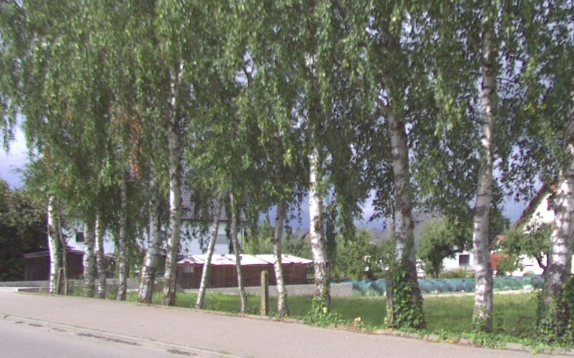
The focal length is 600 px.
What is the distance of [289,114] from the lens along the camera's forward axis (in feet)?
30.4

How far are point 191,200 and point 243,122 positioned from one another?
6553 millimetres

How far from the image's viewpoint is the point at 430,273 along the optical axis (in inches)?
2238

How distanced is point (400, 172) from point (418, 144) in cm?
58

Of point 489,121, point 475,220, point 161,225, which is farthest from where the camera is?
point 161,225

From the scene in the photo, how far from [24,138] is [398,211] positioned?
36.4 ft

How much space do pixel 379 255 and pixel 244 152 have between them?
3839 centimetres

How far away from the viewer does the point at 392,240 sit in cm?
914

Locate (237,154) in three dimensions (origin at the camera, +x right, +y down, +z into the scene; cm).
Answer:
(-85, -43, 1088)

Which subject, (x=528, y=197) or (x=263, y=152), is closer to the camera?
(x=528, y=197)

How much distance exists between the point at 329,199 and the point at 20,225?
19667mm

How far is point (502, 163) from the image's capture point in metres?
8.70

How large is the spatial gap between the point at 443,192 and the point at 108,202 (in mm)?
9686

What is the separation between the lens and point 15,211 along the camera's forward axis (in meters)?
25.9

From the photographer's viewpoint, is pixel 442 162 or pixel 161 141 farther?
pixel 161 141

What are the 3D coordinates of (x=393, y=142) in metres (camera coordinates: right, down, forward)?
(1.64, -0.55, 9.12)

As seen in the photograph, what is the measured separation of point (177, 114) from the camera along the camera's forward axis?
1397cm

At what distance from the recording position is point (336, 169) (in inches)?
408

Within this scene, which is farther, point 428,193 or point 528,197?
point 528,197

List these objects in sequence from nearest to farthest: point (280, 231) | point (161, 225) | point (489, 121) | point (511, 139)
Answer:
point (511, 139)
point (489, 121)
point (280, 231)
point (161, 225)

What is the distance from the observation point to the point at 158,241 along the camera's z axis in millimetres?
14868

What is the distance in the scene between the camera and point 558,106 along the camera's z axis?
762 centimetres

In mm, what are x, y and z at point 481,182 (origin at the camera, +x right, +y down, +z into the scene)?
(2802, 42, 8419)
